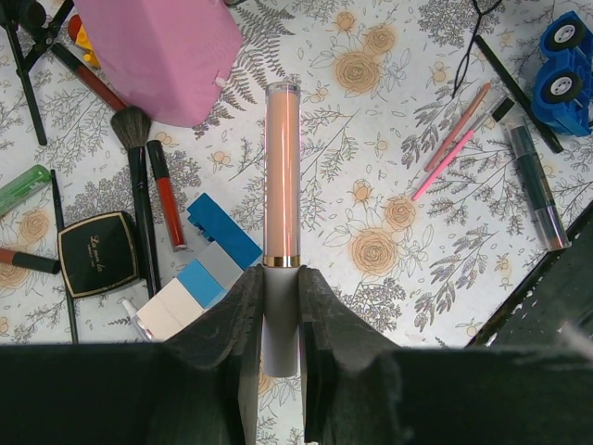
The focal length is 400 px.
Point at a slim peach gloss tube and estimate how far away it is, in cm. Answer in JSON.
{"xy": [283, 92], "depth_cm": 14.3}
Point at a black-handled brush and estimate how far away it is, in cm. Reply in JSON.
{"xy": [130, 120], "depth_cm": 35.9}
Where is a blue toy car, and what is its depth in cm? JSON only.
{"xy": [566, 107], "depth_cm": 31.6}
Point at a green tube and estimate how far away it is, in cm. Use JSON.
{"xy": [13, 194], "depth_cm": 35.4}
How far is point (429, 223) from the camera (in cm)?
34.9
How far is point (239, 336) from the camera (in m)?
0.082
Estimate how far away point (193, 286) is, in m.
0.284
